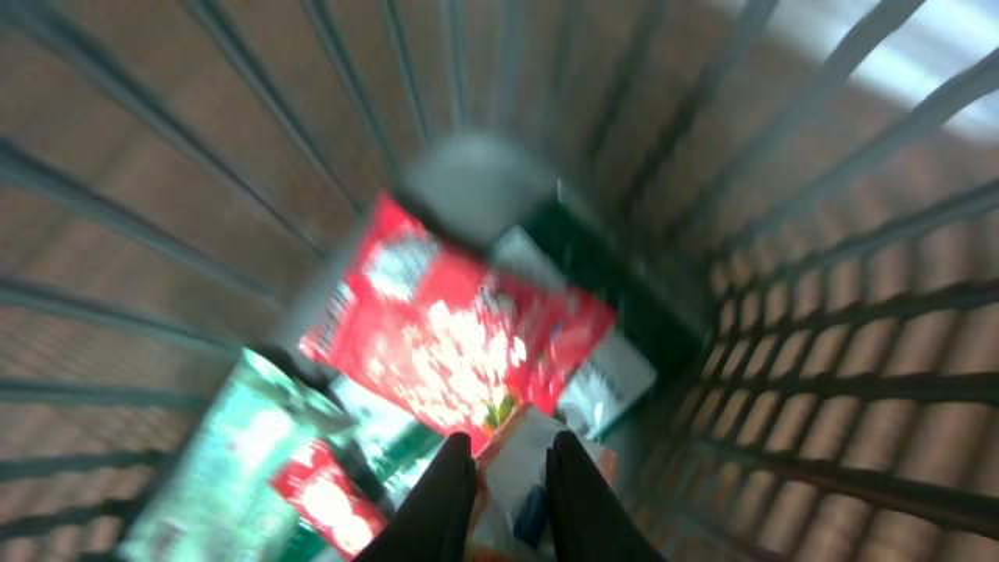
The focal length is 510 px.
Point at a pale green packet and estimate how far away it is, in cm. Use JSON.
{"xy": [216, 515], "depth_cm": 27.1}
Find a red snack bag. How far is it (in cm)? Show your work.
Position in the image: (309, 483)
Edges: (309, 521), (349, 481)
Span in pixels = sqrt((349 - 309)**2 + (521 - 481)**2) = 57 px
Real span ~ 2.9 cm
Distance from the camera = focal length * real span / span in pixels = 510 * 2.9 / 57 = 25.9 cm
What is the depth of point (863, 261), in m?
0.220
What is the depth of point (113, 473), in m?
0.263
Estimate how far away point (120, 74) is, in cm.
15.3
